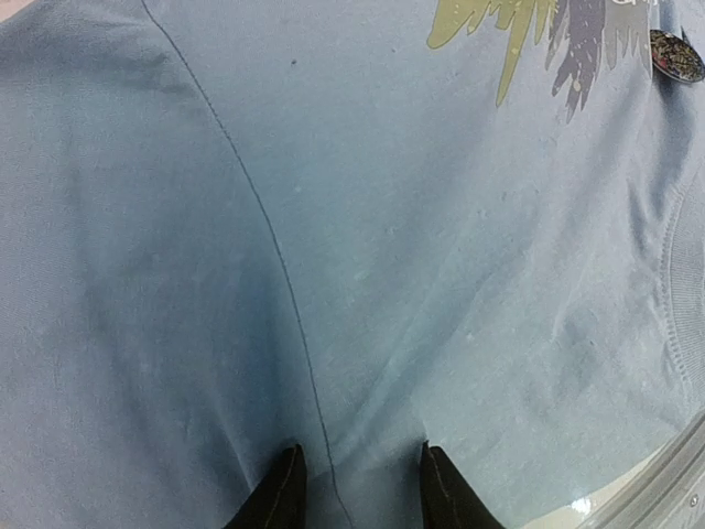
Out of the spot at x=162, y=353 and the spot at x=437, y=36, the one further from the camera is the spot at x=437, y=36.
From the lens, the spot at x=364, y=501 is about 0.095 m away.
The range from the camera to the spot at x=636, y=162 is 0.129 m.
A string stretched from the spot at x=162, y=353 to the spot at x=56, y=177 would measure 0.060 m.
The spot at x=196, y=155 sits 0.091 m from the camera.
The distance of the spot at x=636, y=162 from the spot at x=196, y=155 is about 0.173 m.
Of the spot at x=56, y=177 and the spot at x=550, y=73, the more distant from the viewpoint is the spot at x=550, y=73.
